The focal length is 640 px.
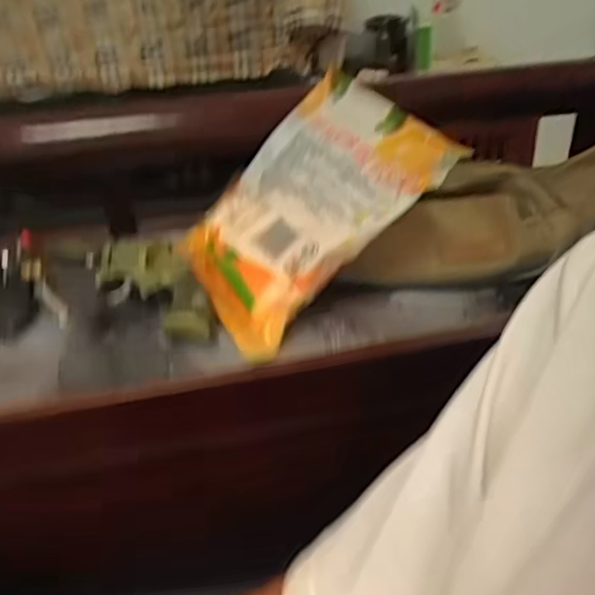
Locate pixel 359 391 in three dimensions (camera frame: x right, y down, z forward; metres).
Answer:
(0.042, 0.064, 0.433)

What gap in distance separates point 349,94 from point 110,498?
373 mm

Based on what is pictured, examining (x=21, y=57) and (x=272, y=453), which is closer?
(x=272, y=453)

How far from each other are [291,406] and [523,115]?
38.1 centimetres

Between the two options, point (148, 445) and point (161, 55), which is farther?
point (161, 55)

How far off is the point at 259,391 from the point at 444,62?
172.1 cm

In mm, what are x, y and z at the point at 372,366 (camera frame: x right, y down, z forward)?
(50, 46, 428)

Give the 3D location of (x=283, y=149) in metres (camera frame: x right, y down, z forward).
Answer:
(-0.012, -0.126, 0.545)

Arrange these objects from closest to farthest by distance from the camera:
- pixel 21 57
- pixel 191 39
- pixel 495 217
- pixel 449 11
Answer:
pixel 495 217
pixel 21 57
pixel 191 39
pixel 449 11

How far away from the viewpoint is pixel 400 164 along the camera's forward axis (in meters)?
0.466

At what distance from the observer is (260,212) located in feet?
1.618

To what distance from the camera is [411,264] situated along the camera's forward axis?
1.590 ft

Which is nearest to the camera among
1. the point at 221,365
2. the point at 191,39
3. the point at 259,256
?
the point at 221,365

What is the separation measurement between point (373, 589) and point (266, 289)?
21.4cm

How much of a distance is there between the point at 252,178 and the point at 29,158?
20.5cm

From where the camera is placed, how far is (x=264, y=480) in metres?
0.456

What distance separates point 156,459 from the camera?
435mm

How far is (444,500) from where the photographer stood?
0.902 feet

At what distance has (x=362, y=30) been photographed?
1.853 metres

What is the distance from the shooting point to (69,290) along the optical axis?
0.480 metres

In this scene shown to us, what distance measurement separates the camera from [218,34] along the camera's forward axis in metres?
1.510

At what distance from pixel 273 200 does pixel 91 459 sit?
0.759 feet

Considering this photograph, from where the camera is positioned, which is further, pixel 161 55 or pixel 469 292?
pixel 161 55
